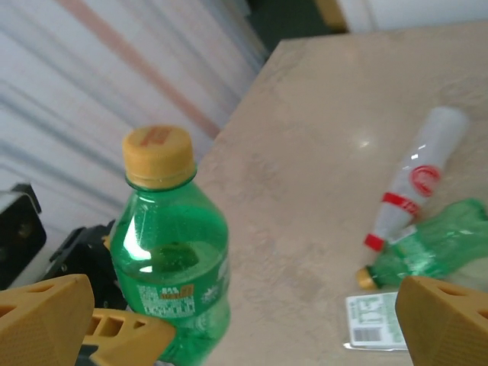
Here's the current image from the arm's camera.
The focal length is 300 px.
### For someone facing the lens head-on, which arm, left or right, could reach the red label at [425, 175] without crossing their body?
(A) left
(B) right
(A) left

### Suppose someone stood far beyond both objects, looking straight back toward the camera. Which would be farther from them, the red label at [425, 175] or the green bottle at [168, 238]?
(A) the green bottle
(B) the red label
(A) the green bottle

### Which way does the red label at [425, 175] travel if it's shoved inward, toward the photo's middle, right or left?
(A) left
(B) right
(A) left

